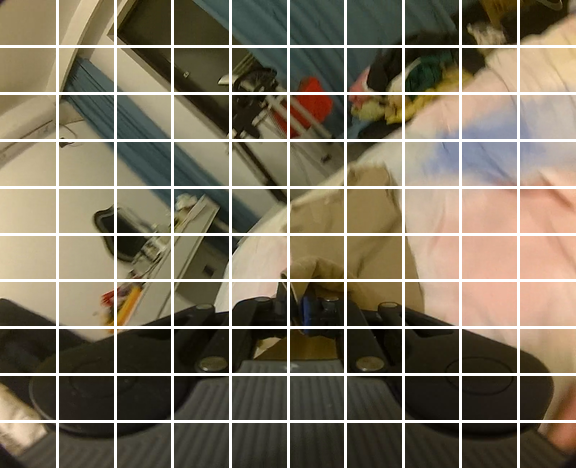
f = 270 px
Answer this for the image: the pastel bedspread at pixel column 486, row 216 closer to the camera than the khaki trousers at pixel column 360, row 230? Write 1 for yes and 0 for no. 1
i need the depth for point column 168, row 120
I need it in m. 1.78
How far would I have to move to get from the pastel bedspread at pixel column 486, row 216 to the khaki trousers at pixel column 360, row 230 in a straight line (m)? 0.21
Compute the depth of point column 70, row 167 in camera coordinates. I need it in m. 1.46
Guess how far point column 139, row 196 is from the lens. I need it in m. 1.90
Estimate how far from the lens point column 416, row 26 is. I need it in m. 1.11
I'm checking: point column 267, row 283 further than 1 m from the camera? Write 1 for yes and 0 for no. 0
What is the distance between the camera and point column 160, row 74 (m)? 1.63
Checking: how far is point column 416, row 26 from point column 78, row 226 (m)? 2.44
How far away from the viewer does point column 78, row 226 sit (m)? 1.37
